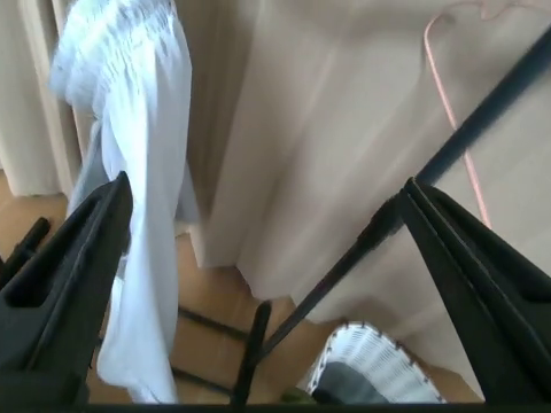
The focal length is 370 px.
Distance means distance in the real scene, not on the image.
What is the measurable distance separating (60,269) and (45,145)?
38.07 inches

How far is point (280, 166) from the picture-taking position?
2.670 ft

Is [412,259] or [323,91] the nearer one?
[323,91]

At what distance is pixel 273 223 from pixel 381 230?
1.649 feet

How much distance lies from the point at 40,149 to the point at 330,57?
29.91 inches

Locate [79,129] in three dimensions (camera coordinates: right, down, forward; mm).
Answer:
(-445, -177, 803)

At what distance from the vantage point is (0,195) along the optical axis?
3.468 ft

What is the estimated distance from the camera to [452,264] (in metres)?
0.12

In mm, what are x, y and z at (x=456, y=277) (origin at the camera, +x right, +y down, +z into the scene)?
(55, 22, 119)

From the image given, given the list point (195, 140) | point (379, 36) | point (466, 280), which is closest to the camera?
point (466, 280)

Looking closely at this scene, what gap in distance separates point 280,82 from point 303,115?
3.15 inches

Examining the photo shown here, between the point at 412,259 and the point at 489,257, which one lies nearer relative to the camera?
the point at 489,257

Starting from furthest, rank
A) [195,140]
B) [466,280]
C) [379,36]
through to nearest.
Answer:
[195,140], [379,36], [466,280]

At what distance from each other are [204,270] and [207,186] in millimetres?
336

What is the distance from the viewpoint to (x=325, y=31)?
0.56 metres

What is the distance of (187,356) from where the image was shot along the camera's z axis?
101.1 cm

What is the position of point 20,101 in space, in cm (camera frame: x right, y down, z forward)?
(-56.0, -23.1, 75.8)

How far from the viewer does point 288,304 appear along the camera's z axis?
1.17 m

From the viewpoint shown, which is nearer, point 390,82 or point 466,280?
point 466,280

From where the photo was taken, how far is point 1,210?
1.04m

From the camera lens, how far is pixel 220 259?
1.16 m

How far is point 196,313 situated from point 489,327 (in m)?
1.04

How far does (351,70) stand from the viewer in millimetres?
606
